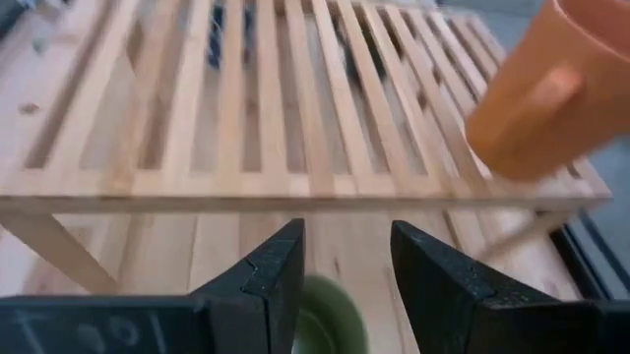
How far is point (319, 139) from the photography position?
222 millimetres

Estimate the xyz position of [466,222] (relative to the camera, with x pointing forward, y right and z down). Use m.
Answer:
(0.427, 0.198, 0.057)

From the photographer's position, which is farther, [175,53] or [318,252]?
[318,252]

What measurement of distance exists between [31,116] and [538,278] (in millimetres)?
517

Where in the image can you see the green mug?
(330,320)

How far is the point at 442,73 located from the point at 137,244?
0.35 m

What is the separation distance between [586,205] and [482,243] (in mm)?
167

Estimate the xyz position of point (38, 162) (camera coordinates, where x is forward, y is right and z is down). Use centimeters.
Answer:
(17.2, -15.2, -0.9)

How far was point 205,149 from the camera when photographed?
0.20 metres

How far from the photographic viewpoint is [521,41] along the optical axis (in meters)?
0.20

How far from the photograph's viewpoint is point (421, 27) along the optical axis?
0.35 m

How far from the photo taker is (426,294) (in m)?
0.08

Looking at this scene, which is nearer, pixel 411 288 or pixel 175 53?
pixel 411 288

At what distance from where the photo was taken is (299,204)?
0.651 ft

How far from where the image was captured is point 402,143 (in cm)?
23.9

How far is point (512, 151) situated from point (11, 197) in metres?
0.29

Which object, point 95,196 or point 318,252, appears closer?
point 95,196

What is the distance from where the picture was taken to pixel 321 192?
0.20 m
